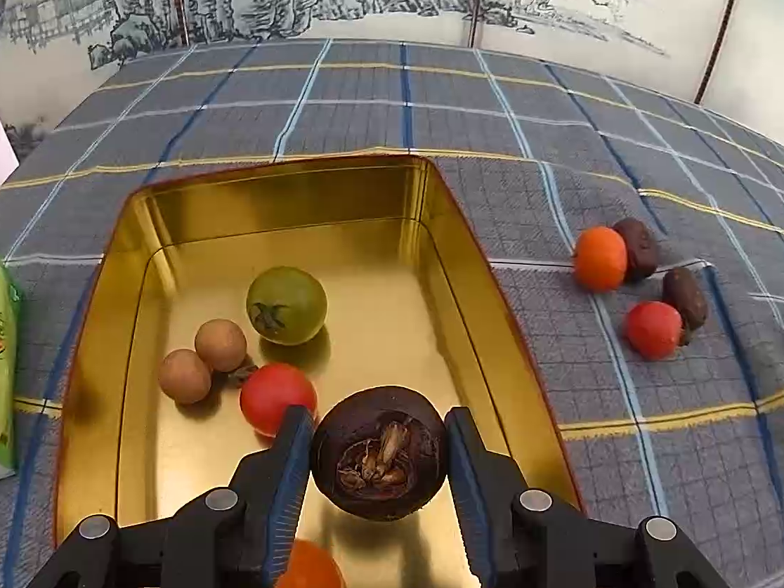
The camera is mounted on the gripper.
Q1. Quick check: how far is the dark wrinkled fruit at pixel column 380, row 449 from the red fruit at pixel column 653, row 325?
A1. Around 0.178 m, point to point.

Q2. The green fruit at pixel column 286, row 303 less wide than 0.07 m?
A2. yes

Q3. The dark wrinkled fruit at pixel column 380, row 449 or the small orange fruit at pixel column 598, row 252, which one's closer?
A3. The dark wrinkled fruit, by the look of it.

